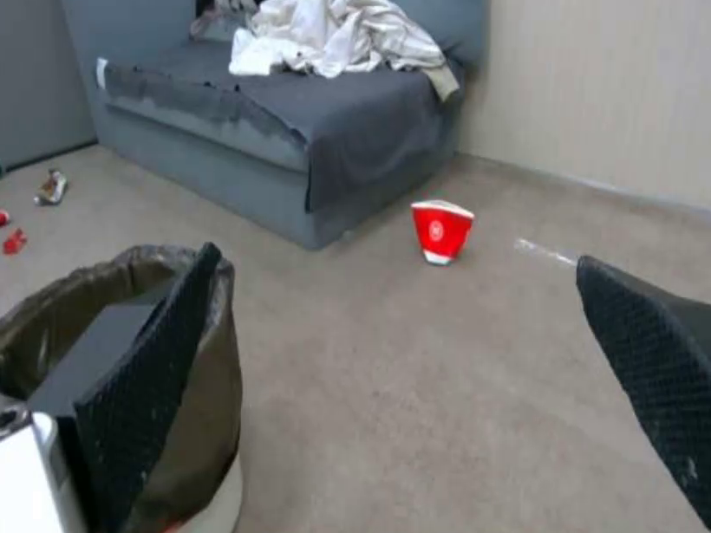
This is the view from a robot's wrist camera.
The range from the camera to the spot at pixel <288, 254> is 4 ft.
The range from the camera to the spot at pixel <496, 321> is 3 ft.
The range from the camera to the spot at pixel <381, 18> is 4 ft.
The range from the camera to the spot at pixel <588, 34> is 4 ft.
